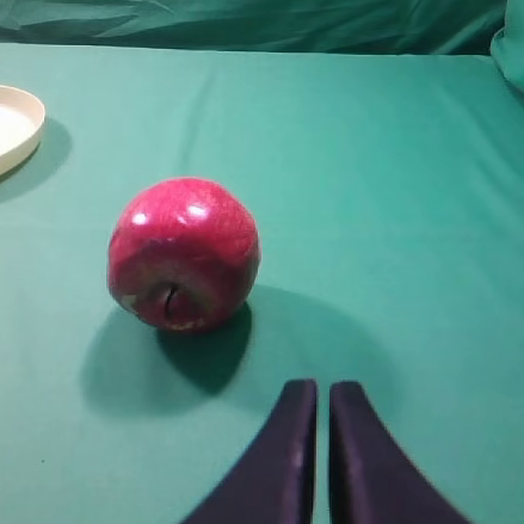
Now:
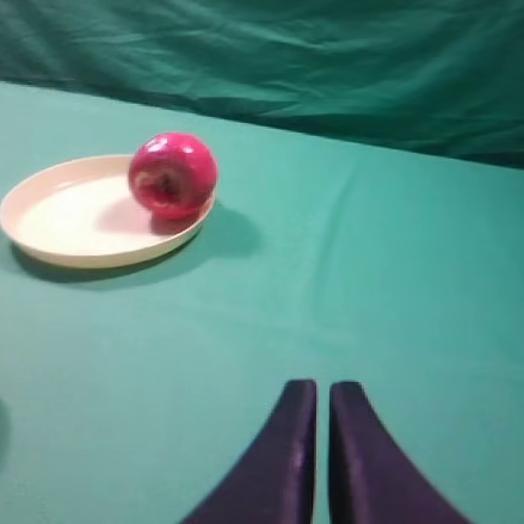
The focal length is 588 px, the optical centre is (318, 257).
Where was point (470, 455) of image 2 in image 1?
[369, 314]
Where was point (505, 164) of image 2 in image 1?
[369, 54]
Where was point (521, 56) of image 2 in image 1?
out of view
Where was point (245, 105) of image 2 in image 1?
[76, 28]
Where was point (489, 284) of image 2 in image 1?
[368, 158]
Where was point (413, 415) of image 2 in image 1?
[303, 290]
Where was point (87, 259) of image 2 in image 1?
out of view
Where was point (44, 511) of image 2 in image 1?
out of view
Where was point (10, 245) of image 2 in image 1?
out of view
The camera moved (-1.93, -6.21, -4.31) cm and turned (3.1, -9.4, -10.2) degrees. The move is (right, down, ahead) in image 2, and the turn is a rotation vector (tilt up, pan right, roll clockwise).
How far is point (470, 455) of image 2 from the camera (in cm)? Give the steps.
Same point in image 1: (369, 314)
Lens distortion: small
Corrected for the turn = (369, 314) rotated by (-3.1, 9.4, 10.2) degrees = (454, 365)
Disparity in y = 365 − 455 = -90 px
Pixels from centre = 365 − 257 = 108 px
Depth = (focal length × move down − pixels from centre × move ahead) / disparity = (588 × (-6.21) − 108 × (-4.31)) / (-90) = (-3651.48 − (-465.48)) / (-90) = -3186 / (-90) = 35.4 cm
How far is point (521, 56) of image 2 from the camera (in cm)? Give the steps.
Same point in image 1: out of view, so can't triangulate
Depth ≈ 66.6 cm
